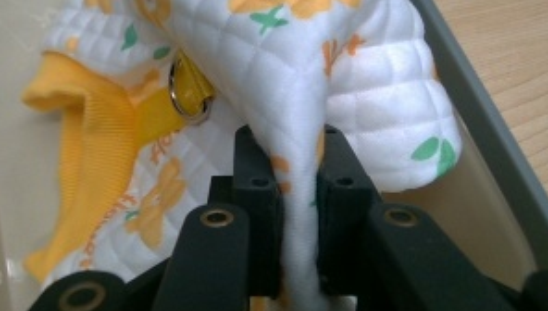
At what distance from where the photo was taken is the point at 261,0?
9.4 cm

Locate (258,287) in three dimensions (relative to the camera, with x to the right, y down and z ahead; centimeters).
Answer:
(-0.3, 2.7, 8.5)

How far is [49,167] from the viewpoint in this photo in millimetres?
187

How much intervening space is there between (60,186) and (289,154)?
135mm

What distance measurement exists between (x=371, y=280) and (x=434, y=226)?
0.59 inches

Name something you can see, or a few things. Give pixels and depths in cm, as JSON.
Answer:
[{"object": "white quilted garment", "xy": [287, 30], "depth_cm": 8.9}, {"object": "grey bin", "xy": [489, 139], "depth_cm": 13.4}]

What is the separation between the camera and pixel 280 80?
0.286ft

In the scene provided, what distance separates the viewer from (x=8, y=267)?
172 mm

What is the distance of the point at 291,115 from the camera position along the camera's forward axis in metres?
0.09

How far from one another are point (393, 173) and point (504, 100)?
0.17 m

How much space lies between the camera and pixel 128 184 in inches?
6.71

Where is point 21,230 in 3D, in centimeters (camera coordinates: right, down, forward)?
(-11.5, 3.4, 17.7)

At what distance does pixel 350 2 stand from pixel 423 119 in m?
0.04

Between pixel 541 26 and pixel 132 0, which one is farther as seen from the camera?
pixel 541 26

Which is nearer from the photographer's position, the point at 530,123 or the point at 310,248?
the point at 310,248

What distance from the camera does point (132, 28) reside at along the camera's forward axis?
165 mm

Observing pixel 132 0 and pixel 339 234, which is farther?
pixel 132 0

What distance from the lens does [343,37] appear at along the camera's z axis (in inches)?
3.86
